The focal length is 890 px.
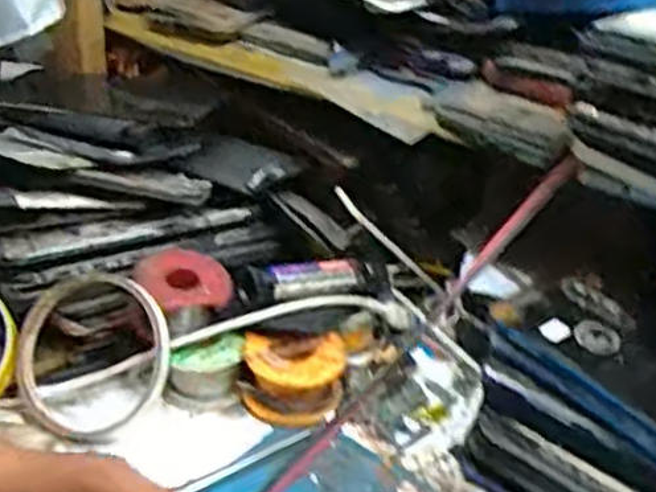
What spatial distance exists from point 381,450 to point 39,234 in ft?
0.799

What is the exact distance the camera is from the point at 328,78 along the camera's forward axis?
51.7 cm

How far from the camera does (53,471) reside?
222 millimetres

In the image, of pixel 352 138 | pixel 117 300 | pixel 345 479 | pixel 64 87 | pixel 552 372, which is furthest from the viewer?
pixel 64 87

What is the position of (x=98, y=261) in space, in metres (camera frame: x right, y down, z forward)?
(-0.134, 0.009, 0.510)

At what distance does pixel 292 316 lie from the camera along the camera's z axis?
0.485 meters

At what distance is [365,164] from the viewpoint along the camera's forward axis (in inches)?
22.64

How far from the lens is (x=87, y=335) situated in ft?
1.586

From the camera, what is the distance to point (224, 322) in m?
0.477

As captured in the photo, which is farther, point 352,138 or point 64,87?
point 64,87

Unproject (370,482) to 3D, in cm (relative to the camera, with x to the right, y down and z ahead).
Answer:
(2.0, 11.4, 43.8)

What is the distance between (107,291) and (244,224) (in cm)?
9.6

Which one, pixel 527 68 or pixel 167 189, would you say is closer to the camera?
pixel 527 68

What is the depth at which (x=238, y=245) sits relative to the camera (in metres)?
0.541

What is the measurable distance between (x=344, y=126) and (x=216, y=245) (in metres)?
0.109

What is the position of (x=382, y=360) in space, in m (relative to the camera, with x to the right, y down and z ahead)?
(0.031, 0.066, 0.519)

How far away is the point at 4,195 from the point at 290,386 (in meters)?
0.196

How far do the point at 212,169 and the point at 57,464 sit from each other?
0.338 meters

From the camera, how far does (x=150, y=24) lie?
1.996 ft

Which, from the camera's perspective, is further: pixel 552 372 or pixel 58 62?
pixel 58 62

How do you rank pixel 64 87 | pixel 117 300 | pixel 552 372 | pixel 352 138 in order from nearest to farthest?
pixel 552 372 → pixel 117 300 → pixel 352 138 → pixel 64 87

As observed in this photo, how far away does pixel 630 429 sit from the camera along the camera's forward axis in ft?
1.231
